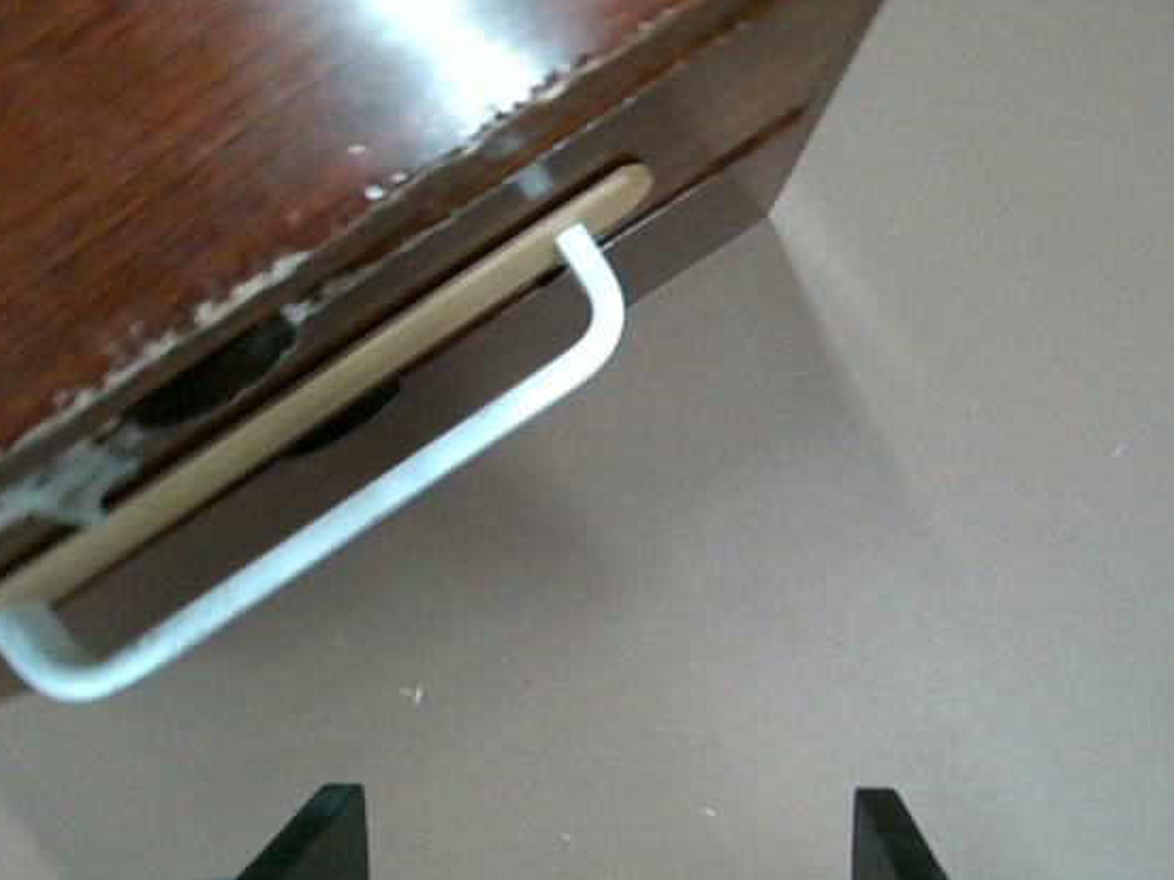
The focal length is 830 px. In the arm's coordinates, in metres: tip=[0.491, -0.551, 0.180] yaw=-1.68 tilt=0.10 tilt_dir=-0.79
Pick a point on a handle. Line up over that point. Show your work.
Handle: at (30, 637)
Spot straight below the gripper: (611, 658)
Error right in the image ≈ -0.135 m
Error up in the image ≈ 0.037 m
Image right, in the arm's axes = (cos(yaw), sin(yaw)) = (cos(-1.68), sin(-1.68)) = (-0.109, -0.994)
Image up, in the arm's axes = (-sin(yaw), cos(yaw)) = (0.994, -0.109)
Move = error right × image right + error up × image up = -0.135 × (-0.109, -0.994) + 0.037 × (0.994, -0.109) = (0.051, 0.130) m
New position = tip + move = (0.491, -0.551) + (0.051, 0.130) = (0.542, -0.421) m
Length of the move = √(0.051² + 0.130²) = 0.140 m
Lined up before the move (within 0.02 m)? 0.140 ≥ 0.02, so no
